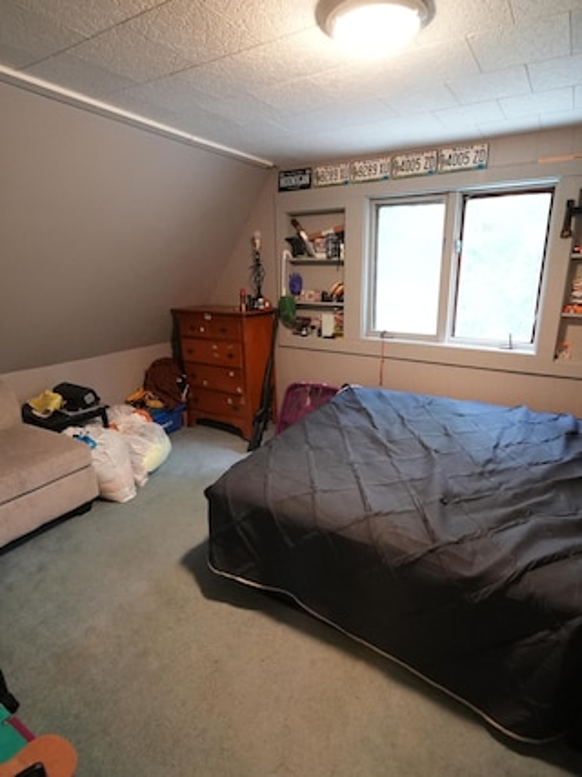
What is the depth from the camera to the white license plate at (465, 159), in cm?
268.8
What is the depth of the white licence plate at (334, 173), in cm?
313.7
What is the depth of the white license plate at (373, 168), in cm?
298.0
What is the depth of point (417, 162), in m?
2.838
